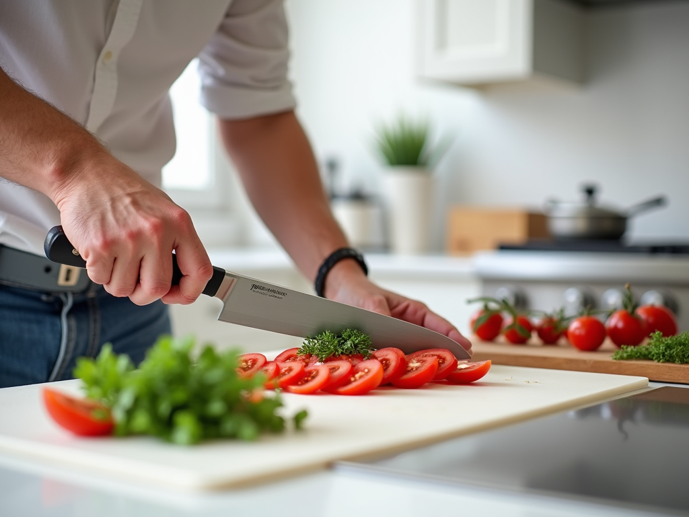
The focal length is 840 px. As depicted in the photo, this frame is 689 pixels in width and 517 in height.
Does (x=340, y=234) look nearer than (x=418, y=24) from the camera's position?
Yes

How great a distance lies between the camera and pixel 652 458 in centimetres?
68

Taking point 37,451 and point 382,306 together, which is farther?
point 382,306

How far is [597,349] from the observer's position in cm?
128

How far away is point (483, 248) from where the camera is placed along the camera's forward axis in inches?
115

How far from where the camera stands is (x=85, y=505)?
541mm

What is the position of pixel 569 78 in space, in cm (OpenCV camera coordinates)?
(78, -62, 290)

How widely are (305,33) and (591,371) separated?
271 centimetres

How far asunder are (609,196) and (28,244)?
2266mm

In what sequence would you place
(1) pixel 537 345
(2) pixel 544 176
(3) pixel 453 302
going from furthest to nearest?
(2) pixel 544 176 → (3) pixel 453 302 → (1) pixel 537 345

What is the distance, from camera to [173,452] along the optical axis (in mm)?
618

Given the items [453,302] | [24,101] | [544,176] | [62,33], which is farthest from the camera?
[544,176]

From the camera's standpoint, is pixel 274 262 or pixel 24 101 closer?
pixel 24 101

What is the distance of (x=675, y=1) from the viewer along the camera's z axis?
2805mm

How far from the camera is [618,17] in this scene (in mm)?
2914

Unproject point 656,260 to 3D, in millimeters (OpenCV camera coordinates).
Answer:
(817, 6, 2197)

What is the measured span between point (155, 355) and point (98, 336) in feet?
2.18

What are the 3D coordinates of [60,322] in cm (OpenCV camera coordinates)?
(-40, 9, 119)

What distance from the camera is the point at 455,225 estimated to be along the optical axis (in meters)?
2.97

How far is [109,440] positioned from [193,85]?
305cm

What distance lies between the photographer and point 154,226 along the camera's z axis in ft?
2.72

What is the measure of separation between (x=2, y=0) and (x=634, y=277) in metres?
1.71

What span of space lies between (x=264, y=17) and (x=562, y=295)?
1.28 m
